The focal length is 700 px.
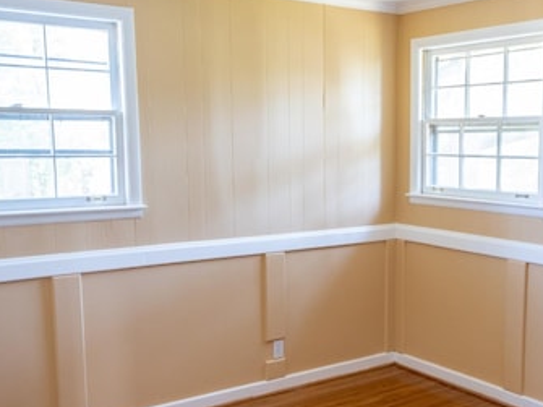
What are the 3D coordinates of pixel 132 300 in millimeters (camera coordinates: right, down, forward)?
(-785, 559, 4118)

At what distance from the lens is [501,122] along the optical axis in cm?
426

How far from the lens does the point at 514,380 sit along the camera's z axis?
13.7 feet

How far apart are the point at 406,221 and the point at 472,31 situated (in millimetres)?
1415

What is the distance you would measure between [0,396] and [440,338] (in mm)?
2747

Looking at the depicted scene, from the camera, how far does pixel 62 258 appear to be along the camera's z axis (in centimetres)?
389

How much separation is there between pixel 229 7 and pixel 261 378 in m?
2.33

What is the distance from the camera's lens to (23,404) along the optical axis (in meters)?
3.85

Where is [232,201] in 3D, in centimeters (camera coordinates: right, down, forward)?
(-23, -1, 441)

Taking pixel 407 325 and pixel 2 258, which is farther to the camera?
pixel 407 325

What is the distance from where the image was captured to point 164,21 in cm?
411

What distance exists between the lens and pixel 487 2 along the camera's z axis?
429 centimetres

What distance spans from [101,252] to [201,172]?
0.75 meters

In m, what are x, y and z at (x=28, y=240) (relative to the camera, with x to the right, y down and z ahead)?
(-1.24, 0.20, 3.83)

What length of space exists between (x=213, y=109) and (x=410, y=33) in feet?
5.20

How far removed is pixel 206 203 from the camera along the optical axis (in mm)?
4326

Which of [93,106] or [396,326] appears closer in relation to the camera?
[93,106]

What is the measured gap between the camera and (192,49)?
13.8ft

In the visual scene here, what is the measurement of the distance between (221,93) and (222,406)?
193 centimetres

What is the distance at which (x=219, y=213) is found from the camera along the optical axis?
438 centimetres

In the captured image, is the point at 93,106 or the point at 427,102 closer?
the point at 93,106
